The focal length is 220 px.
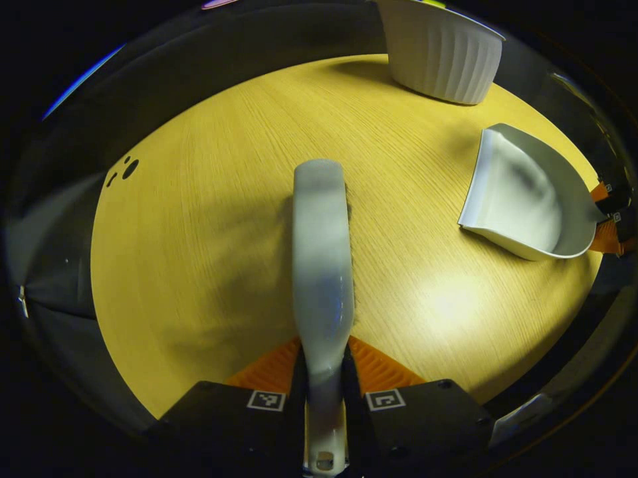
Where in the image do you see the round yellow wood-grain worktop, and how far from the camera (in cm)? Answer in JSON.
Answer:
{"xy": [212, 220], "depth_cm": 22.4}

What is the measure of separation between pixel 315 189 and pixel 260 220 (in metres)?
0.102

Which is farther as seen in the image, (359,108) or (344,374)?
(359,108)

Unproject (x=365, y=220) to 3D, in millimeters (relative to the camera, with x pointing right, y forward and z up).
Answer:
(46, 203, 21)

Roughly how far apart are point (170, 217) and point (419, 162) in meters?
0.326

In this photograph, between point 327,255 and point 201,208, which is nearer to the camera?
point 327,255

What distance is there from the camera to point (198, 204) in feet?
0.770

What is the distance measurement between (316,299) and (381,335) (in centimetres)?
10.2

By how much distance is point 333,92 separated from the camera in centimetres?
28.2

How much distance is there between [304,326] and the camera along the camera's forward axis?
0.105 metres

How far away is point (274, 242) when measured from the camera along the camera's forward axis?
0.676ft

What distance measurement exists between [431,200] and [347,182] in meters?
0.094

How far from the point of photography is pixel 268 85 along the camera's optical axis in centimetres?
32.2

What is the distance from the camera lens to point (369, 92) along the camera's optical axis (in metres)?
0.274

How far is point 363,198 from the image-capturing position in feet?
0.689

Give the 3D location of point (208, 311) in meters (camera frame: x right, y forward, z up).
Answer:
(-0.117, 0.191, -0.087)

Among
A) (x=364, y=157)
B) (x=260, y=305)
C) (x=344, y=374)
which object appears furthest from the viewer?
(x=364, y=157)

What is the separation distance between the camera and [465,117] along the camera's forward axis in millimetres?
236
